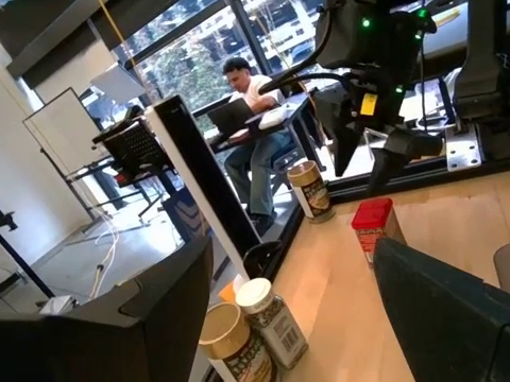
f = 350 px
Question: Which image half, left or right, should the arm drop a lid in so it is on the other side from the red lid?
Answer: left

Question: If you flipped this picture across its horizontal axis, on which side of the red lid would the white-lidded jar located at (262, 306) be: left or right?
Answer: left

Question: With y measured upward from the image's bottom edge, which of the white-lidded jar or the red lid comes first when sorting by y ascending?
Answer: the white-lidded jar

